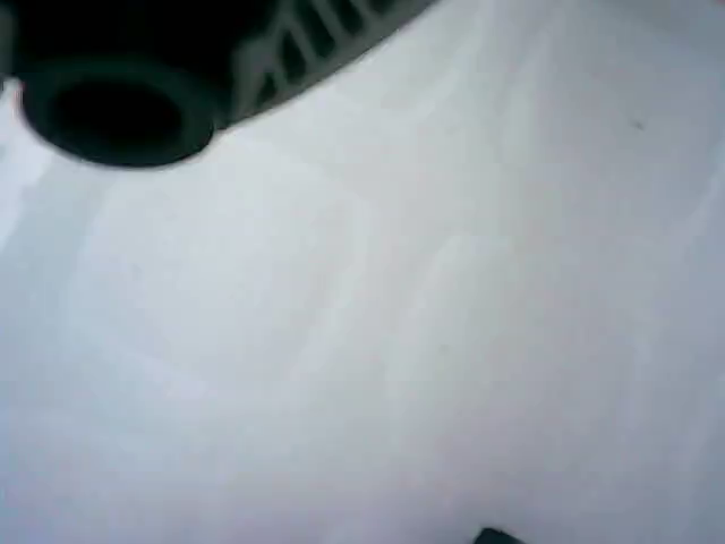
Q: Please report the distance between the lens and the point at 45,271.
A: Around 183 mm
